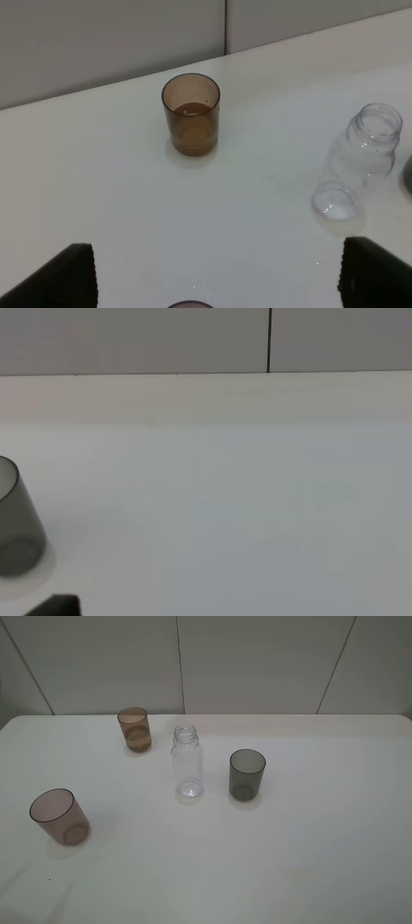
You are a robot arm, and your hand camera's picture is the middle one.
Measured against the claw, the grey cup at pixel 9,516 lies left.
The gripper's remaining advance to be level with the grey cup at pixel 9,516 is 22.4 cm.
